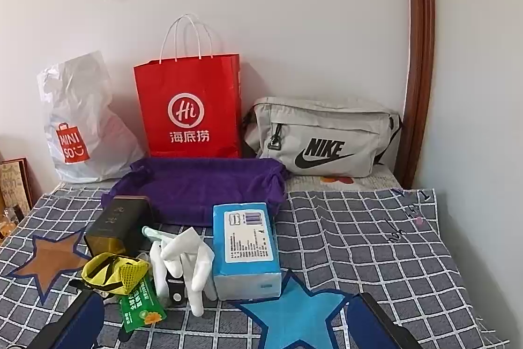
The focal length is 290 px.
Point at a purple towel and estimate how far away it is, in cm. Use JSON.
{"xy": [182, 188], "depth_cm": 63.9}
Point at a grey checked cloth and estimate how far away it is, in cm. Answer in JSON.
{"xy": [377, 243], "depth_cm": 45.8}
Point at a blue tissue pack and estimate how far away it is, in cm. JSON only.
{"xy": [247, 271], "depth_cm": 36.6}
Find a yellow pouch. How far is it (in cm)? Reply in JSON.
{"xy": [111, 273], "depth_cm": 38.7}
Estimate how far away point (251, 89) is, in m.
0.711
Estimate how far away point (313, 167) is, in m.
0.651
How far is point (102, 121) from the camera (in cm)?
59.9
